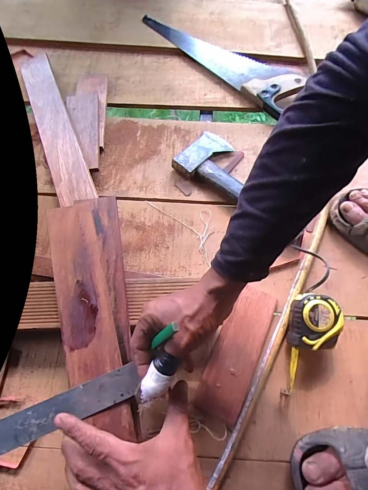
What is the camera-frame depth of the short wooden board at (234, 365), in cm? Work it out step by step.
Opposite edges: (262, 290), (212, 416)
Real size across the line of sight ~ 20.0 cm
Size in the image = sqrt((262 - 212)**2 + (416 - 290)**2) = 136 px
Focal length ~ 290 px
Depth = focal length * real size / size in the image = 290 * 20.0 / 136 = 42.6 cm
